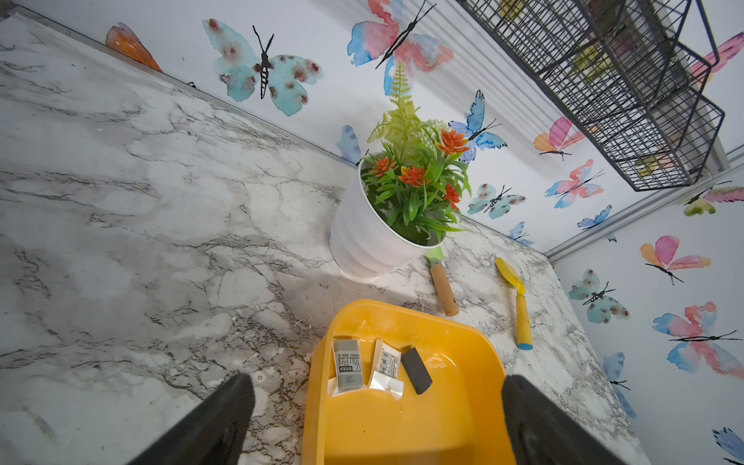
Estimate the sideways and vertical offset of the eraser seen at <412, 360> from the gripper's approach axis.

4.5 cm to the right, then 18.5 cm down

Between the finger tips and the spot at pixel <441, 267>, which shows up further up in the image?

the spot at pixel <441, 267>

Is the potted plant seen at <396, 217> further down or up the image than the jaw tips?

up

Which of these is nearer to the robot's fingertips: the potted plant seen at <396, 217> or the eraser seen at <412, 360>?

the potted plant

